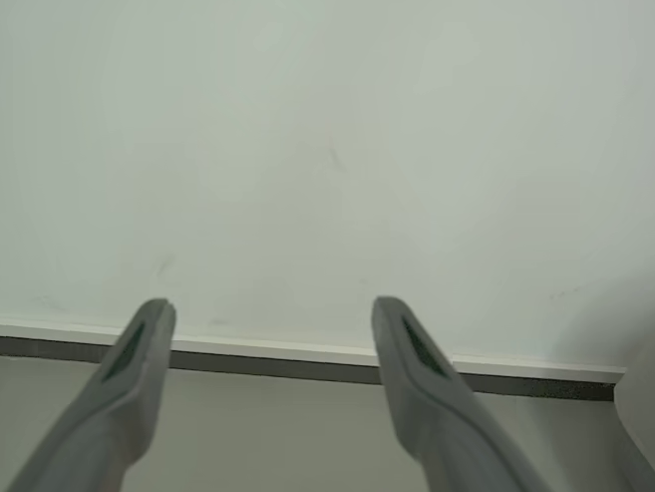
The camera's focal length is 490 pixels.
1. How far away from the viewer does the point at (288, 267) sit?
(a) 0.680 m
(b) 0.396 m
a
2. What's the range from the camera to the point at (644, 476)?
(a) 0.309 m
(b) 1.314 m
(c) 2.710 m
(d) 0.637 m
d
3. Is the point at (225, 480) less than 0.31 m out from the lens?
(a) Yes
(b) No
b
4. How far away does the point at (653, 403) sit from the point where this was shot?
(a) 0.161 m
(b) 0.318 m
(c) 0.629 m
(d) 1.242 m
c
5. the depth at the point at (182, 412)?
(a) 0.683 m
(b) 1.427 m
a
